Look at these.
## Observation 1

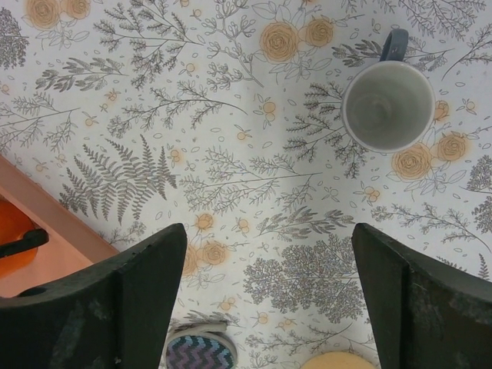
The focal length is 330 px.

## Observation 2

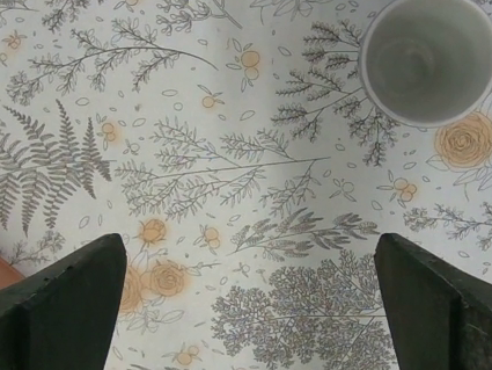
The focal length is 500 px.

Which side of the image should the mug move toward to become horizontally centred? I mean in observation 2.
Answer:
left
